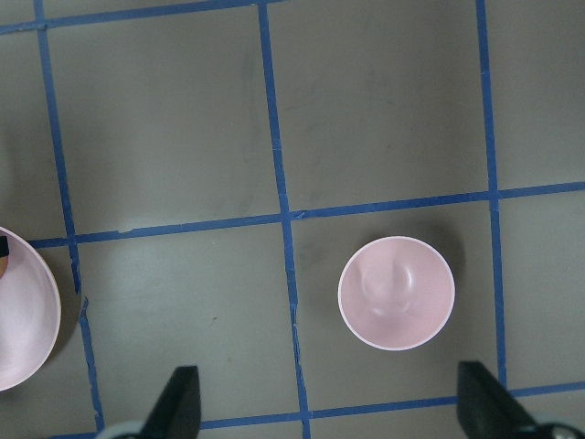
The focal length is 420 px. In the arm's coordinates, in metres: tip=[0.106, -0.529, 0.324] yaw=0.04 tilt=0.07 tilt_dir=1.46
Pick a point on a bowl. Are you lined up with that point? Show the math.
Bowl: at (397, 285)
Spot straight below the gripper: (304, 261)
Gap right in the picture ≈ 0.105 m
Gap up in the picture ≈ -0.030 m
Picture right, in the arm's axes = (cos(yaw), sin(yaw)) = (cos(0.04), sin(0.04)) = (0.999, 0.040)
Picture up, in the arm's axes = (-sin(yaw), cos(yaw)) = (-0.040, 0.999)
Move = gap right × picture right + gap up × picture up = 0.105 × (0.999, 0.040) + (-0.030) × (-0.040, 0.999) = (0.106, -0.026) m
Target = tip + move = (0.106, -0.529) + (0.106, -0.026) = (0.212, -0.555) m
Distance to move = √(0.106² + (-0.026)²) = 0.109 m
Lined up (within 0.02 m)? 0.109 ≥ 0.02, so no
